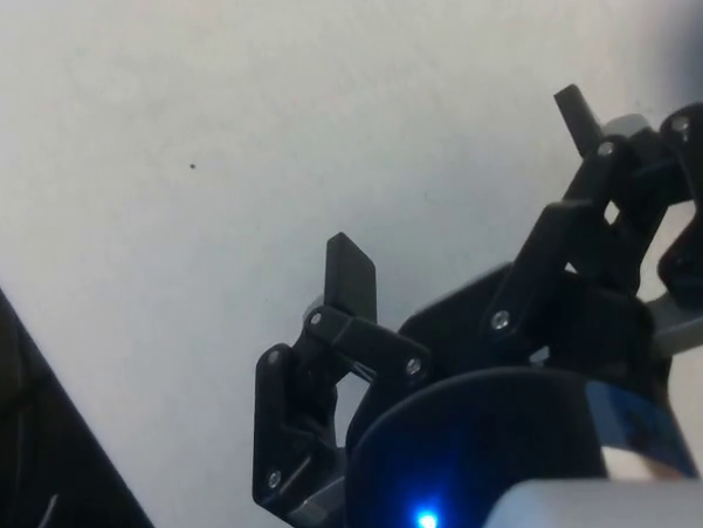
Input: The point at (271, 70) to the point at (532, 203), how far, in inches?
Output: 5.8 inches
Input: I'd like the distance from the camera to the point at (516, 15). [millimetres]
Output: 329 millimetres
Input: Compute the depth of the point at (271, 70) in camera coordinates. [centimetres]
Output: 36.6 centimetres
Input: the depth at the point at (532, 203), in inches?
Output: 14.1 inches
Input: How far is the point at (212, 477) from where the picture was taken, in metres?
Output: 0.480 metres
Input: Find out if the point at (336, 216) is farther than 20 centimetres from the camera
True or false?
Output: True
